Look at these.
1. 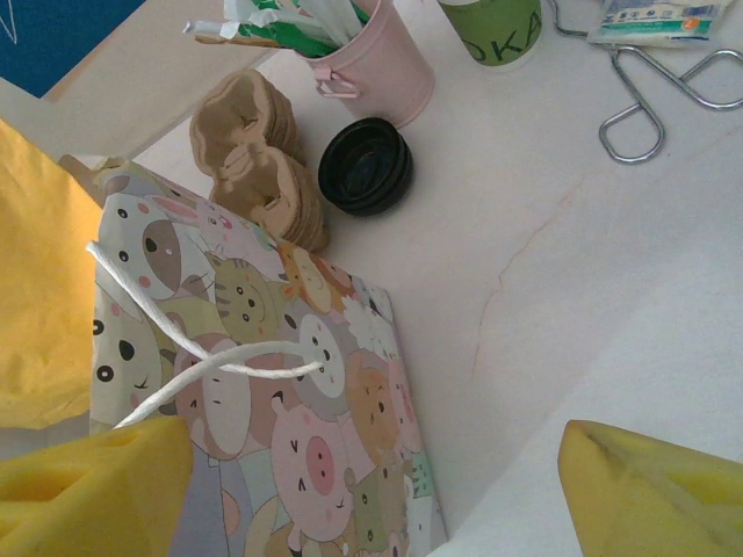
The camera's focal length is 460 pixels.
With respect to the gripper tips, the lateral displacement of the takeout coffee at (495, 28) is 9.7 cm to the right.
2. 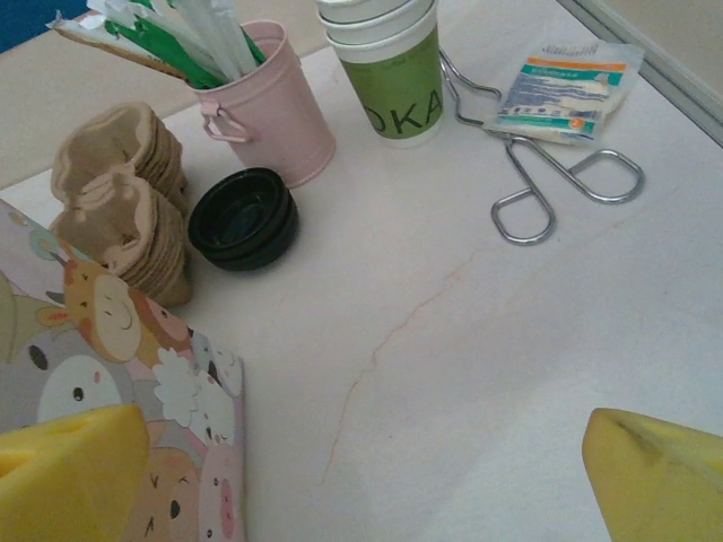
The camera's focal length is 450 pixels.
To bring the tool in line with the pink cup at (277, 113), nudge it left.
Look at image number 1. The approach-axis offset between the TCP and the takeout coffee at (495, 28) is 35.0 cm.
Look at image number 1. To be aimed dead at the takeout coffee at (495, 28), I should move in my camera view up.
